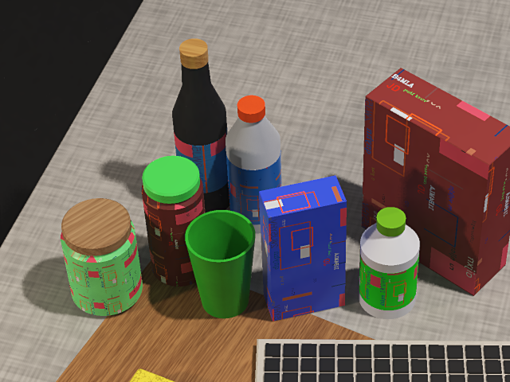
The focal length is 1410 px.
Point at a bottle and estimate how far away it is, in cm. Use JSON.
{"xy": [252, 158], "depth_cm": 152.9}
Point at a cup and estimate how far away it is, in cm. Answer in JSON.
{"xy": [222, 275], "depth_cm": 146.5}
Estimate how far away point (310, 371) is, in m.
1.457
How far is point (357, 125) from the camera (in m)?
1.735
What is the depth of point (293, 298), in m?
1.505
